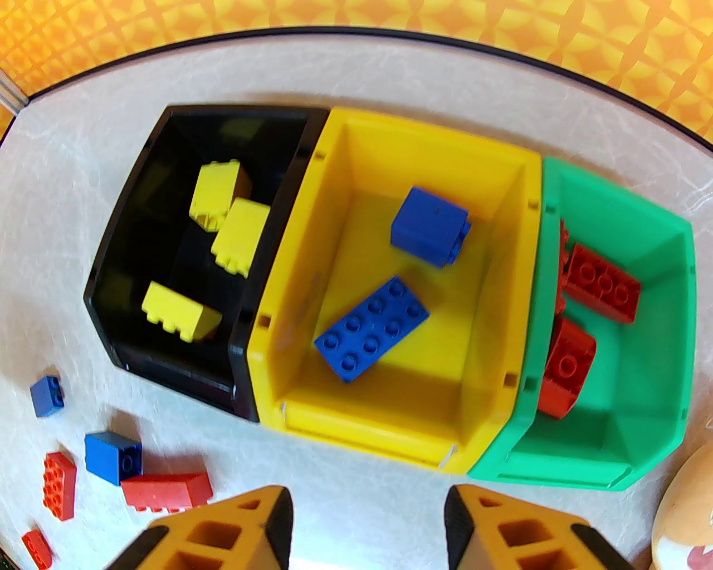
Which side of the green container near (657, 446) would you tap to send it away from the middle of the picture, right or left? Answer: left
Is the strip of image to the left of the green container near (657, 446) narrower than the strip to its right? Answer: no
